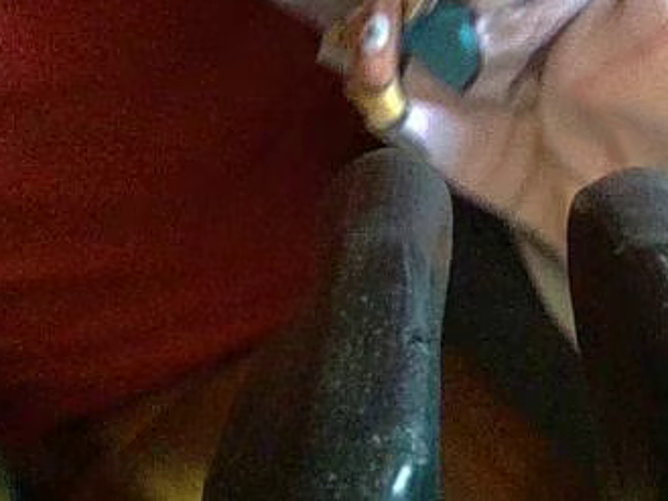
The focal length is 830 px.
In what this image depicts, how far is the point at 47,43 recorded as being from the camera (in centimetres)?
35.3

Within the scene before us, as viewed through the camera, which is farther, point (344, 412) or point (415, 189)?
point (415, 189)

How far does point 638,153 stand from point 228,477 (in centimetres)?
28.6

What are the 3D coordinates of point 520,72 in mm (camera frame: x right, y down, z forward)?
(82, -79, 352)

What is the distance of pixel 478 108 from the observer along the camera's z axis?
0.353 meters

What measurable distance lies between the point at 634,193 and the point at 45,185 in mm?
385

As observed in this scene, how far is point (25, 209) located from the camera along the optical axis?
0.435 metres

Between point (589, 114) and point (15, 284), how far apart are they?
0.329 meters

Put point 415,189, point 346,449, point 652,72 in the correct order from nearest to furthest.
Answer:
point 346,449 < point 415,189 < point 652,72

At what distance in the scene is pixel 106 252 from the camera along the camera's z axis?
50.6 cm

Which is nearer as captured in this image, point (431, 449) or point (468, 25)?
point (431, 449)

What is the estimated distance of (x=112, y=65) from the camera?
0.386 meters

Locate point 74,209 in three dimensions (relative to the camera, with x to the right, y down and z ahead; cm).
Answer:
(-13.7, -2.3, 45.7)

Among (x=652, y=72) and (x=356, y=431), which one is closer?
(x=356, y=431)

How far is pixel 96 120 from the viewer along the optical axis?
41.0cm

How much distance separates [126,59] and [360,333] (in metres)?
0.351

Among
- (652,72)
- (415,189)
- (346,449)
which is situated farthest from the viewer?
(652,72)

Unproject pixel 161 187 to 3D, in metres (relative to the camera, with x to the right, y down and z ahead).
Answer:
(-0.098, -0.037, 0.485)

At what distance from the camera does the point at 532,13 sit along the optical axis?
1.075 feet

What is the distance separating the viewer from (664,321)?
6.6 cm

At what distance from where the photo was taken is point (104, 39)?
0.369 metres

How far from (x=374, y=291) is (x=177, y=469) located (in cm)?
66.8
